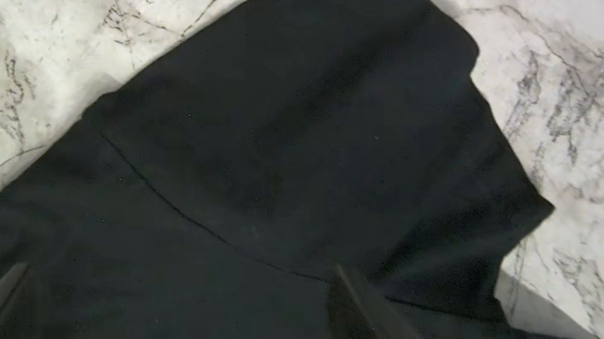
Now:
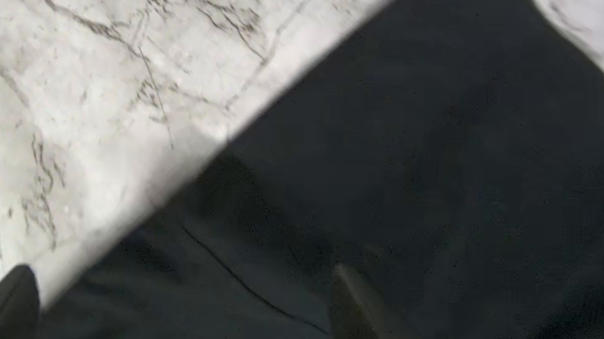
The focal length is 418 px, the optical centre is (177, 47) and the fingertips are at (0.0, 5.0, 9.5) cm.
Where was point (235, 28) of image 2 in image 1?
out of view
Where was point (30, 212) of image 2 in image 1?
[0, 121]
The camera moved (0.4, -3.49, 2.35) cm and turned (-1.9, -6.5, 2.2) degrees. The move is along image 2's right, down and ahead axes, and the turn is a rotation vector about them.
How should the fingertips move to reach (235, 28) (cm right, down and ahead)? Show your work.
Same point in image 1: out of view, so can't triangulate
Depth by eye ≈ 16.9 cm
Right of the camera = (x - centre x) × depth / focal length = (235 - 177) × 16.9 / 418 = 2.3 cm
Down from the camera = (y - centre y) × depth / focal length = (28 - 47) × 16.9 / 418 = -0.8 cm
Offset = (right, down, depth) - fingertips = (2.3, -0.8, 16.9) - (0.0, 5.0, 9.5) = (2.3, -5.8, 7.4) cm
Would the fingertips close on that exact spot? no
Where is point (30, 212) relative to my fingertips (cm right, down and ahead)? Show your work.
Same point in image 1: (0, 121)
Lens distortion: small
Corrected for the turn = (0, 121) rotated by (1.9, 6.5, -2.2) degrees = (57, 110)
Shift in y = 110 - 212 = -102 px
Pixels from centre = 110 - 47 = 63 px
Depth = (focal length × move down - pixels from centre × move ahead) / shift = (418 × (-3.49) - 63 × 2.35) / (-102) = (-1458.82 - 148.05) / (-102) = -1606.87 / (-102) = 15.8 cm
Right of the camera ≈ -5.6 cm
Down from the camera ≈ 5.9 cm
Offset = (right, down, depth) - fingertips = (-5.6, 5.9, 15.8) - (0.0, 5.0, 9.5) = (-5.6, 0.9, 6.3) cm
Would the fingertips close on that exact spot? no
